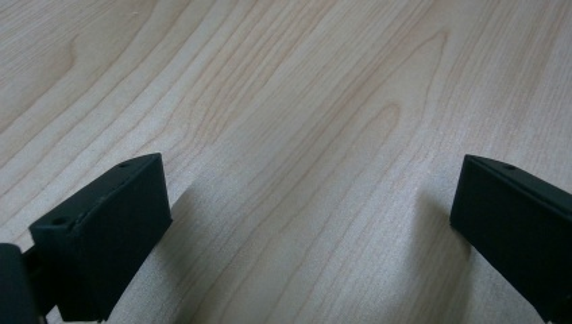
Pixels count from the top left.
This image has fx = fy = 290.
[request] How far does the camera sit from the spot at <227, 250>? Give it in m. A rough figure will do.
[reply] The spot at <227, 250> lies at roughly 0.09 m from the camera.
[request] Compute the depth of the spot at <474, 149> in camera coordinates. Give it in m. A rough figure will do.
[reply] The spot at <474, 149> lies at roughly 0.11 m from the camera.
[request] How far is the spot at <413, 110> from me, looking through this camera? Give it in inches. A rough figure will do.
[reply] Measured from the camera, the spot at <413, 110> is 4 in away.
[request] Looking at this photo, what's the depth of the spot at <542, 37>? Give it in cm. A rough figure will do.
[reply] Along the camera's viewing axis, the spot at <542, 37> is 13 cm out.
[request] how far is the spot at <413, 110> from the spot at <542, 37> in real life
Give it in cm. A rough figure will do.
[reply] The direct distance between the spot at <542, 37> and the spot at <413, 110> works out to 8 cm.
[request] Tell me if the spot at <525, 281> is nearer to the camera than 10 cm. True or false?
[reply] true
